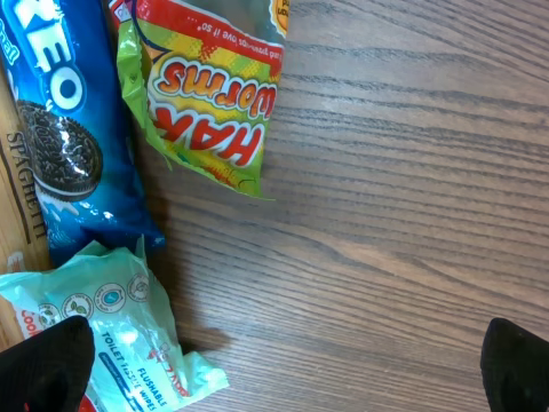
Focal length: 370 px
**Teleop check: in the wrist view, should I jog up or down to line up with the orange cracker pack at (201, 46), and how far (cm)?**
up: 6.5 cm

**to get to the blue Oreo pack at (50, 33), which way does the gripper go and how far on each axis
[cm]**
left: 9.6 cm / up: 6.9 cm / forward: 9.8 cm

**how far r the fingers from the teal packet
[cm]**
11.8 cm

